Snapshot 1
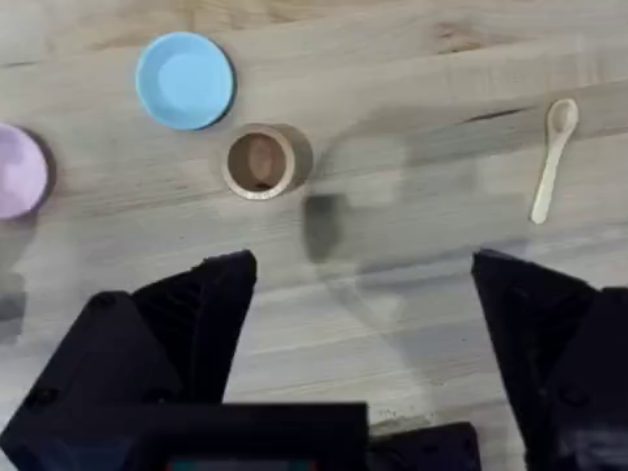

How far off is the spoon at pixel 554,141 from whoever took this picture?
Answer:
The camera is 40.0 centimeters from the spoon at pixel 554,141.
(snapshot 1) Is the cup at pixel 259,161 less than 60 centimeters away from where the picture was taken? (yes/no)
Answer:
Yes
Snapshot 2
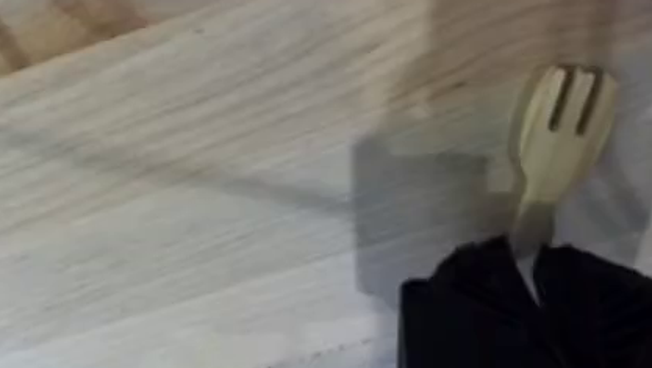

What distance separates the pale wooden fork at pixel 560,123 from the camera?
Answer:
Depth: 18.3 centimeters.
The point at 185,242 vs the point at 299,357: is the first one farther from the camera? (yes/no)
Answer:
No
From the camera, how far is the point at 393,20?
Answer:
The depth is 15.7 centimeters.
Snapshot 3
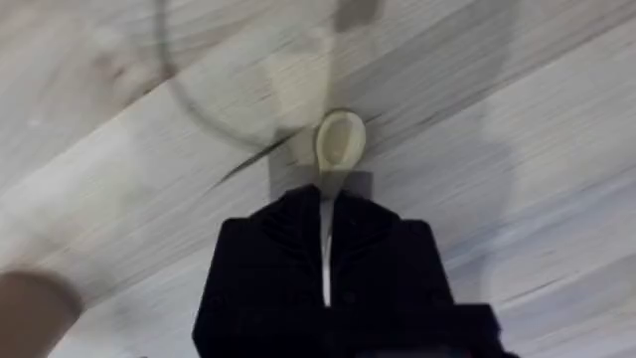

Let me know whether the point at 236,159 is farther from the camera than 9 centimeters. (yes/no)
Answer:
Yes
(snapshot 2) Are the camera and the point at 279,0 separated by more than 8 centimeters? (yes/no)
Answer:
Yes
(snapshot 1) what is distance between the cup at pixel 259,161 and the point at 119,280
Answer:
approx 17.0 centimeters
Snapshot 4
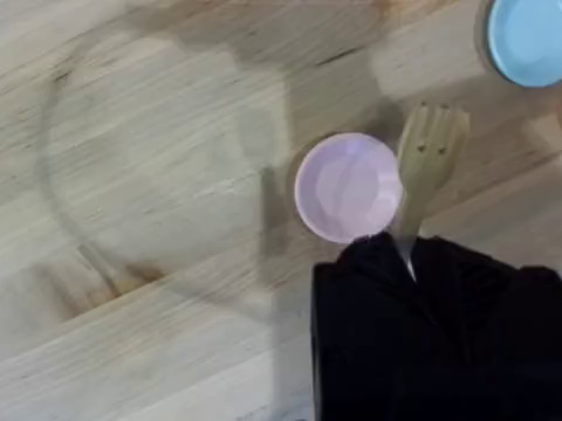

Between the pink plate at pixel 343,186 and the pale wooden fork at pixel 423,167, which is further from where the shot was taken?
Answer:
It would be the pink plate.
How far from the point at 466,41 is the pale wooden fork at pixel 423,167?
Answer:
About 16.3 centimeters.
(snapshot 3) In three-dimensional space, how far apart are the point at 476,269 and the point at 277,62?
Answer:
roughly 17.8 centimeters
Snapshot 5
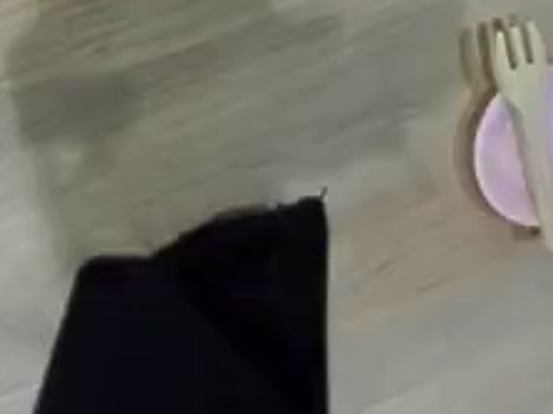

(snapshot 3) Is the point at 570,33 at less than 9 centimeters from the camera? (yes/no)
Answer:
No
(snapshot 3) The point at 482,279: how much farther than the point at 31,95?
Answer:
That's about 5.3 centimeters.
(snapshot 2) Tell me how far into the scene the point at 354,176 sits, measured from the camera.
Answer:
The depth is 18.4 centimeters.
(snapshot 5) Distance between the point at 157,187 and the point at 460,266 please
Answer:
My estimate is 15.5 centimeters.
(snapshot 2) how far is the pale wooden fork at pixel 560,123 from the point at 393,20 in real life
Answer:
It's about 6.9 centimeters.
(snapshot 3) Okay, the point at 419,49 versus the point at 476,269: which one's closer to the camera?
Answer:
Looks like the point at 419,49.
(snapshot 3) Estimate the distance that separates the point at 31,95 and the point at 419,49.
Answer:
Roughly 19.8 centimeters.
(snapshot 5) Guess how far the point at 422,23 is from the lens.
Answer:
Its depth is about 40.3 centimeters.
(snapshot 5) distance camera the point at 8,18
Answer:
35.9 centimeters.
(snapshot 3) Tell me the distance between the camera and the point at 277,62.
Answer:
About 17.8 centimeters from the camera.
